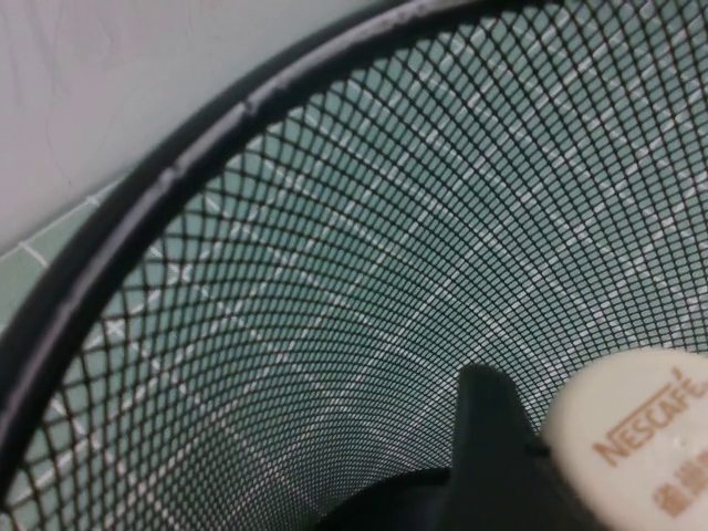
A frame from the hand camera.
Input: Is it the spot at pixel 56,84 or the spot at pixel 176,72 that's farther from the camera?
Output: It's the spot at pixel 176,72.
Input: How far into the scene is the spot at pixel 91,32, counting from the camera (mm)? A rough figure will do.
Output: That's 373 millimetres.
Input: I want the one farther from the camera, the spot at pixel 229,62 or the spot at pixel 106,105.
Output: The spot at pixel 229,62 is further away.
Input: Estimate depth: the spot at pixel 95,23. Report lengths in mm. A rough figure will do.
Output: The camera is 372 millimetres from the spot at pixel 95,23.
Input: distance the spot at pixel 176,72 and the spot at pixel 21,179
Report lengths in mm. A rough figure will do.
Output: About 133 millimetres, straight-line.
Input: Tell me the distance from the viewpoint to the spot at pixel 21,179. Report lengths in mm. A rough figure will do.
Output: I'd estimate 387 millimetres.
Input: How far do you reckon the spot at pixel 106,105 is from the spot at pixel 229,62 (mm)? A rough figure will do.
Output: Estimated: 102 millimetres.
